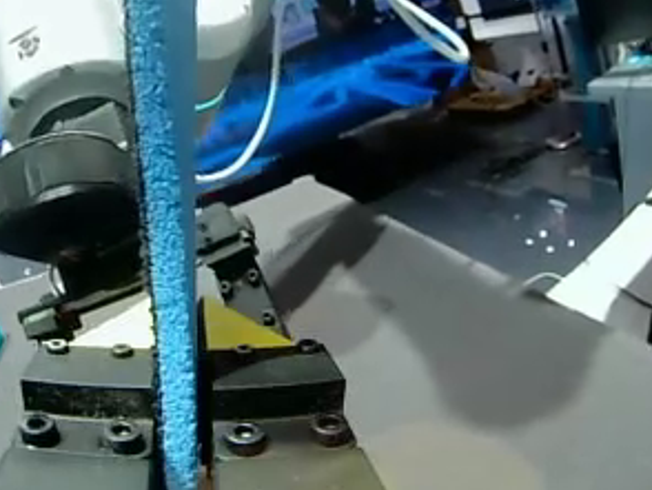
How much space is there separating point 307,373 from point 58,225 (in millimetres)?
130

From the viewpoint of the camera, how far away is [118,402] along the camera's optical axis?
0.080 meters

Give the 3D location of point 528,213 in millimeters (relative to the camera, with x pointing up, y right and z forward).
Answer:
(88, 952, 2053)

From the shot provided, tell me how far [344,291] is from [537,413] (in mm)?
288

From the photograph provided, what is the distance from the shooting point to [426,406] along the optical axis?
14.16 inches

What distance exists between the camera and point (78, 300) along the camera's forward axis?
0.717 ft

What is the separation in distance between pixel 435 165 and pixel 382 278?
2.538 metres

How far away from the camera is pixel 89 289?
0.219 metres

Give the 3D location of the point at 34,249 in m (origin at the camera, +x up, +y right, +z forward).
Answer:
(-0.007, -0.122, 0.174)

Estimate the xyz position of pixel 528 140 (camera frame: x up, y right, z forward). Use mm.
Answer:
(570, 1330, 2781)

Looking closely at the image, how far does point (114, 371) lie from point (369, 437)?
30.3 centimetres

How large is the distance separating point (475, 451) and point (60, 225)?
301 mm

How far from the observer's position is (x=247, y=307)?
214mm

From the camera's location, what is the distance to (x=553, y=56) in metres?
3.099

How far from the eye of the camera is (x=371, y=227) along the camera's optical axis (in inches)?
27.04

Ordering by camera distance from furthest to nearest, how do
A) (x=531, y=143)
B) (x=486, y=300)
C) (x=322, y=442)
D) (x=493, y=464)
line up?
1. (x=531, y=143)
2. (x=486, y=300)
3. (x=493, y=464)
4. (x=322, y=442)

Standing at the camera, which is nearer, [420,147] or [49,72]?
[49,72]

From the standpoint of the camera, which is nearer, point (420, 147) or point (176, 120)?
point (176, 120)

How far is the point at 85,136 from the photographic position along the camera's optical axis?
164mm

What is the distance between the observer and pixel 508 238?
77.31 inches

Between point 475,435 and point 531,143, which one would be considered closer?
point 475,435

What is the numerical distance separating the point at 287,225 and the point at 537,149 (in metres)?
2.330

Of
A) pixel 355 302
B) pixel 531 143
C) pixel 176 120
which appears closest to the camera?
pixel 176 120
